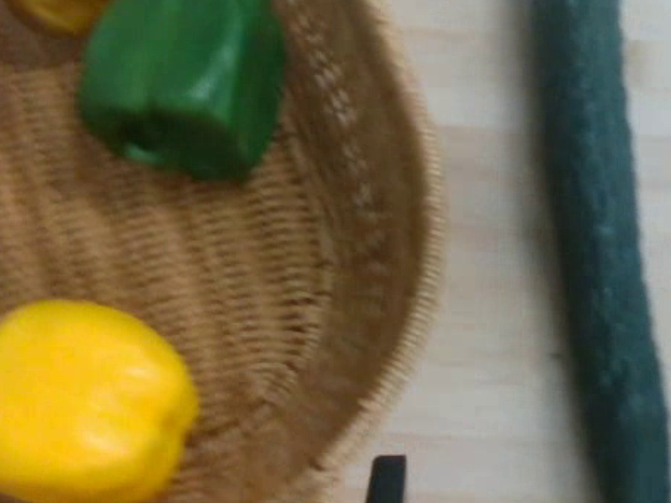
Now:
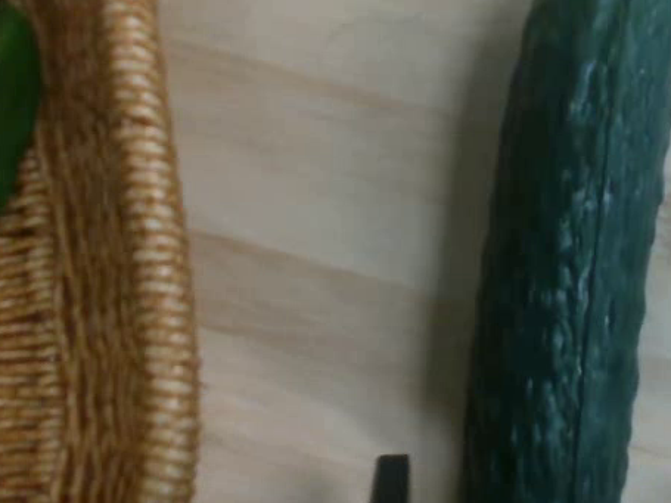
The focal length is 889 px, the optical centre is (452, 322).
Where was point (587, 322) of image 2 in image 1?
[598, 100]
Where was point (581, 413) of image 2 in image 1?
[605, 145]
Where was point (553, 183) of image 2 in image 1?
[564, 37]
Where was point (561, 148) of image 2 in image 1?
[563, 19]
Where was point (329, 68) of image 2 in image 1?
[421, 22]
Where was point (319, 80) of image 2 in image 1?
[417, 29]
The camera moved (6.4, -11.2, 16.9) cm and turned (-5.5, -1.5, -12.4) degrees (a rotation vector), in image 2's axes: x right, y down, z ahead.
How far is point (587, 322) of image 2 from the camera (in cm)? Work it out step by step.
Match in image 1: (598, 100)
Lens distortion: small
Corrected for the turn = (598, 100) rotated by (5.5, 1.5, 12.4) degrees = (681, 47)
Disparity in y = 47 - 322 = -275 px
Pixels from centre = 47 - 322 = -275 px
Depth = (focal length * move down - pixels from centre * move ahead) / disparity = (889 * (-11.2) - (-275) * 16.9) / (-275) = (-9956.8 - (-4647.5)) / (-275) = -5309.3 / (-275) = 19.3 cm
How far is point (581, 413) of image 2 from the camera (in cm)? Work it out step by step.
Match in image 1: (605, 145)
Lens distortion: small
Corrected for the turn = (605, 145) rotated by (5.5, 1.5, 12.4) degrees = (677, 95)
Disparity in y = 95 - 413 = -318 px
Pixels from centre = 95 - 322 = -227 px
Depth = (focal length * move down - pixels from centre * move ahead) / disparity = (889 * (-11.2) - (-227) * 16.9) / (-318) = (-9956.8 - (-3836.3)) / (-318) = -6120.5 / (-318) = 19.2 cm
